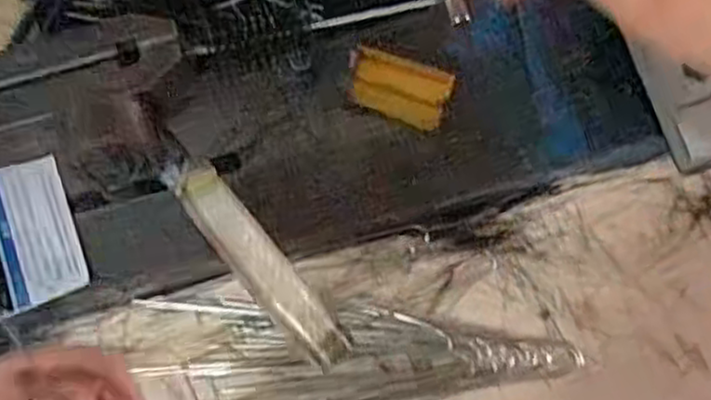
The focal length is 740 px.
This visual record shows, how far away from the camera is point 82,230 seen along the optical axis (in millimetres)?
374

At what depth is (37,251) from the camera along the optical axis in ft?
1.221

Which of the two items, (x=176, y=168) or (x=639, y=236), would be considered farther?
(x=639, y=236)

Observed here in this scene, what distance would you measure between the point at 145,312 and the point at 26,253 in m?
0.070

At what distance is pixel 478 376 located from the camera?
1.256 feet

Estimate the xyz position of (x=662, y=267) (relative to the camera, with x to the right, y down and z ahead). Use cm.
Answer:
(16.2, 3.6, 39.3)

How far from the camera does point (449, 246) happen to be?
0.403 metres

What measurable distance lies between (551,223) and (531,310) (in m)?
0.049

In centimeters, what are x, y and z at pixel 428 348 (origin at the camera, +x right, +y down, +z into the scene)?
(3.8, 7.8, 39.2)

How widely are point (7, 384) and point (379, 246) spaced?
0.226m

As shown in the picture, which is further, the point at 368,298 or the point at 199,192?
the point at 368,298

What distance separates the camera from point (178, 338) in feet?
1.304

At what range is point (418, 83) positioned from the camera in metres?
0.379

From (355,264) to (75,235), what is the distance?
14.5 cm

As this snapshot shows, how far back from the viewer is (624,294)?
0.391 meters

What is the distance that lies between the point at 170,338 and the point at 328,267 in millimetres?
93

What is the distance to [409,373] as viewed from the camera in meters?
0.390

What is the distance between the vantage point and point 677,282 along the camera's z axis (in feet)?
1.277

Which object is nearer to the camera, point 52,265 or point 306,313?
point 306,313

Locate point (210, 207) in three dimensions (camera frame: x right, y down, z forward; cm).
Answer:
(-5.3, 0.3, 27.0)

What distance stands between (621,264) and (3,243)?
319 mm
